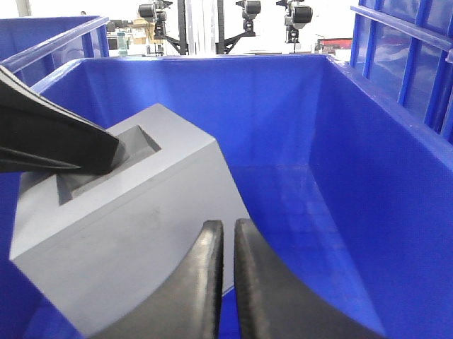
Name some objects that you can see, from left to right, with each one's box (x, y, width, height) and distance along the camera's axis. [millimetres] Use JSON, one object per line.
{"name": "blue bin", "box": [0, 16, 109, 69], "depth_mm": 493}
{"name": "blue bin", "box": [0, 55, 453, 284], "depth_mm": 366}
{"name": "blue bin", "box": [350, 0, 103, 143], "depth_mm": 663}

